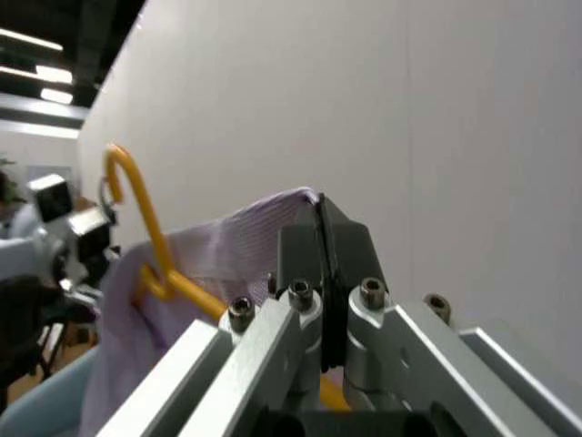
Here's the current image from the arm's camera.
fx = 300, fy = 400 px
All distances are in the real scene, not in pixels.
straight-line distance the spot at pixel column 382, row 246 to the spot at pixel column 424, row 48	311 millimeters
camera-to-spot at pixel column 424, row 48 distance	595 millimeters
the spot at pixel column 316, row 76 z distance from camera	793 millimeters
camera-to-spot at pixel column 267, row 20 distance	911 millimeters
depth reading for the spot at pixel column 382, row 246	648 millimeters
the spot at pixel column 322, row 106 camera range	783 millimeters
proximity winner the spot at pixel column 274, row 147 vs the spot at pixel column 336, row 193	the spot at pixel column 336, row 193
point-to-point distance the spot at pixel column 316, row 76–the spot at pixel column 267, row 20	247 millimeters
